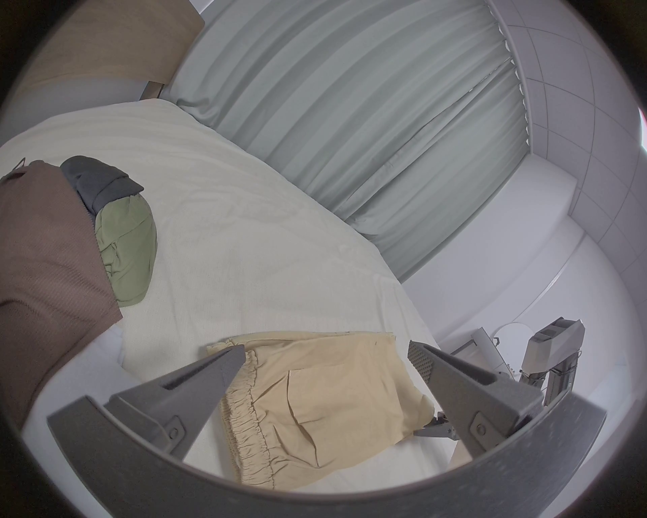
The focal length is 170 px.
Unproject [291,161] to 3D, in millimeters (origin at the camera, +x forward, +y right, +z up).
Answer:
(996, -201, 609)

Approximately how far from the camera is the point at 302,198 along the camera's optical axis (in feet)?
3.15

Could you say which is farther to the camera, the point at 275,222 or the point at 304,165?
the point at 304,165

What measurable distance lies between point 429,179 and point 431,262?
107.3 centimetres

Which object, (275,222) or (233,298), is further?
(275,222)

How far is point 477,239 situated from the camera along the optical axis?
1.59 meters

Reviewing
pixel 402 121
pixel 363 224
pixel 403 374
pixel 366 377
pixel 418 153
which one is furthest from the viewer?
pixel 363 224

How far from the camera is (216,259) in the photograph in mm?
259

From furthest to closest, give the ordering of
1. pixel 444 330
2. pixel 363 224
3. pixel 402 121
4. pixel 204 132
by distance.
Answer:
pixel 444 330 > pixel 363 224 > pixel 402 121 > pixel 204 132

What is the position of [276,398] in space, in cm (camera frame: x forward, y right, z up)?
(15.4, -5.0, -15.0)

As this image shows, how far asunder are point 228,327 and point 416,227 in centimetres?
182.1

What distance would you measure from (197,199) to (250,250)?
164 millimetres

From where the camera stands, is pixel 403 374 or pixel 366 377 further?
pixel 403 374

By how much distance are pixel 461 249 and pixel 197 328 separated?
7.687 ft

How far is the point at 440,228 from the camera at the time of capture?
1.70 meters

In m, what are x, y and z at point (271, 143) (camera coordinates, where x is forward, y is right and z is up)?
(0.895, -0.305, 0.682)

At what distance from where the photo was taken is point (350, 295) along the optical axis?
52.3 centimetres

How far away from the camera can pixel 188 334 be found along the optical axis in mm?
154

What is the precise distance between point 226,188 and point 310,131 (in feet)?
2.49

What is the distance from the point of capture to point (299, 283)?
1.249 ft

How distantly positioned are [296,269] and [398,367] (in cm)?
35.0

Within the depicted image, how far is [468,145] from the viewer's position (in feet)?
3.44

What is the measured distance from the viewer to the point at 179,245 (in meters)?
0.22
